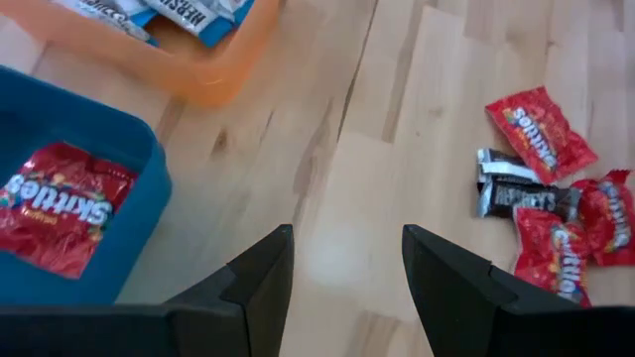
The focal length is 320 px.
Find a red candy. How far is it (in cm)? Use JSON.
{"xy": [554, 150], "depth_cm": 27.5}
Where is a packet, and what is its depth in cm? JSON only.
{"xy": [550, 267], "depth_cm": 23.1}
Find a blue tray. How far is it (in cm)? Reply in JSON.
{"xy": [47, 115], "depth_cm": 20.0}
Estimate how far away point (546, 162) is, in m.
0.27
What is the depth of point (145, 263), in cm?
20.8
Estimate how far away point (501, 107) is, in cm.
28.3
